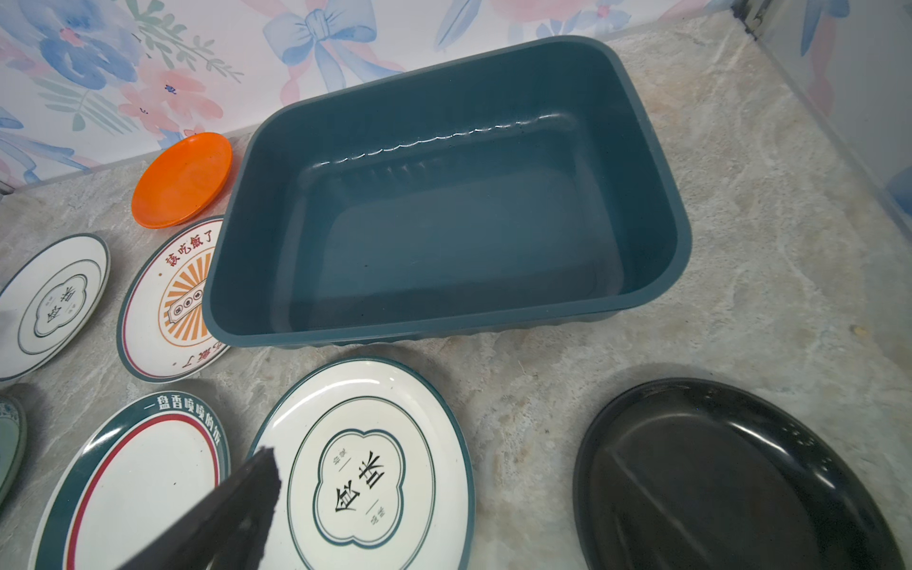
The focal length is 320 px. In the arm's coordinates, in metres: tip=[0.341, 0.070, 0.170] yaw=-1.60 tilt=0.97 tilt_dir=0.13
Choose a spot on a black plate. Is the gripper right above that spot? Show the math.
Black plate: pixel (707, 483)
Going straight down, the gripper lands at: (485, 469)
Error right in the image ~ 0.134 m
Error up in the image ~ -0.005 m
Image right, in the arm's axes = (cos(yaw), sin(yaw)) = (cos(-1.60), sin(-1.60)) = (-0.029, -1.000)
Image up, in the arm's axes = (-sin(yaw), cos(yaw)) = (1.000, -0.029)
Move = error right * image right + error up * image up = 0.134 * (-0.029, -1.000) + (-0.005) * (1.000, -0.029) = (-0.009, -0.134) m
Target = tip + move = (0.341, 0.070) + (-0.009, -0.134) = (0.332, -0.064) m
Distance to move = sqrt((-0.009)**2 + (-0.134)**2) = 0.134 m
Lined up (within 0.02 m)? 0.134 >= 0.02, so no
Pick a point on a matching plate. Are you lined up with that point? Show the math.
Matching plate: pixel (166, 343)
Going straight down, the gripper lands at: (485, 469)
Error right in the image ~ -0.334 m
Error up in the image ~ 0.108 m
Image right, in the arm's axes = (cos(yaw), sin(yaw)) = (cos(-1.60), sin(-1.60)) = (-0.029, -1.000)
Image up, in the arm's axes = (-sin(yaw), cos(yaw)) = (1.000, -0.029)
Move = error right * image right + error up * image up = -0.334 * (-0.029, -1.000) + 0.108 * (1.000, -0.029) = (0.118, 0.331) m
Target = tip + move = (0.341, 0.070) + (0.118, 0.331) = (0.459, 0.401) m
Distance to move = sqrt(0.118**2 + 0.331**2) = 0.351 m
Lined up (within 0.02 m)? 0.351 >= 0.02, so no
